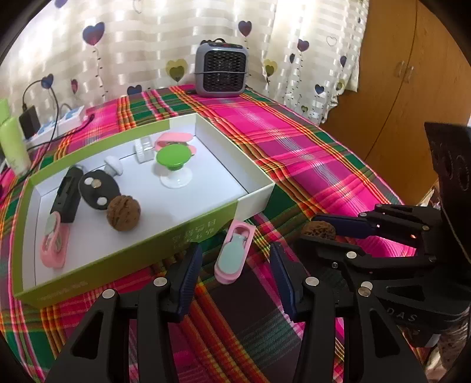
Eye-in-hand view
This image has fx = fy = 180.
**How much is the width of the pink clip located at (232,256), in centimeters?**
about 1.8 cm

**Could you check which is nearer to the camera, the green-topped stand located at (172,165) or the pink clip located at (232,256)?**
the pink clip

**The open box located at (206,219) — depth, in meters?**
about 0.118 m

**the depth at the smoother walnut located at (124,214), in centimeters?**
about 12.0 cm

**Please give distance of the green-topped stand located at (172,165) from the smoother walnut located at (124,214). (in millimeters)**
about 59 mm

